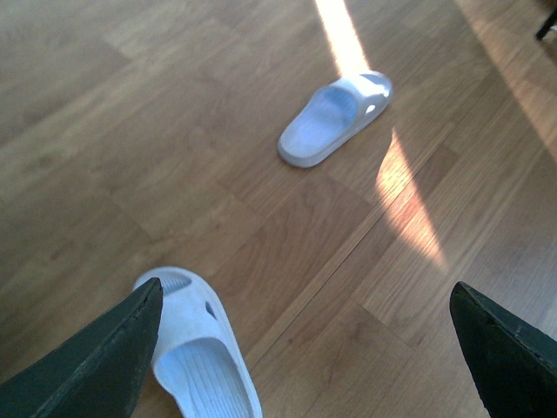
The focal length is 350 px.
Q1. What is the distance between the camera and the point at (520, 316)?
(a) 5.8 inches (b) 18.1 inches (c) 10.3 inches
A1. b

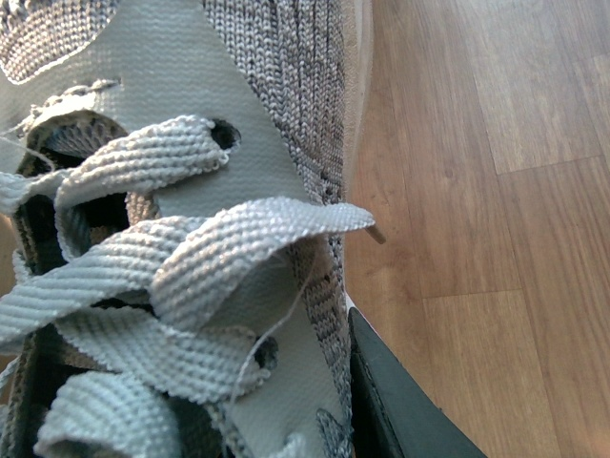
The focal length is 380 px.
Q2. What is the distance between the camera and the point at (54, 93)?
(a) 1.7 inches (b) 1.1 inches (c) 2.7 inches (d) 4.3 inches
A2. c

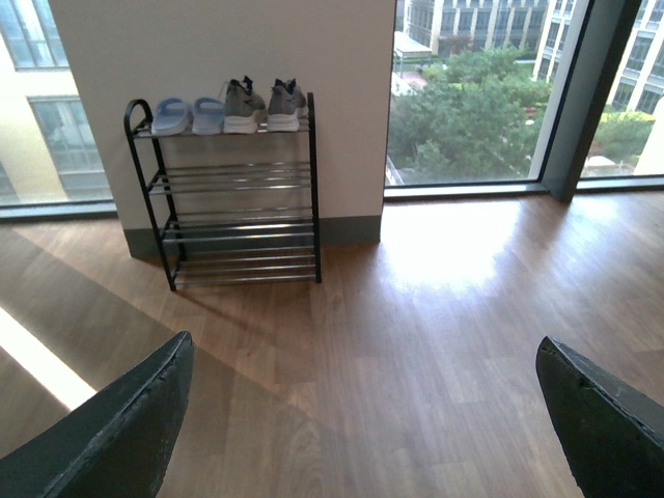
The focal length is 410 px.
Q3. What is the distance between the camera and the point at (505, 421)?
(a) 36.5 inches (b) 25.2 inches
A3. a

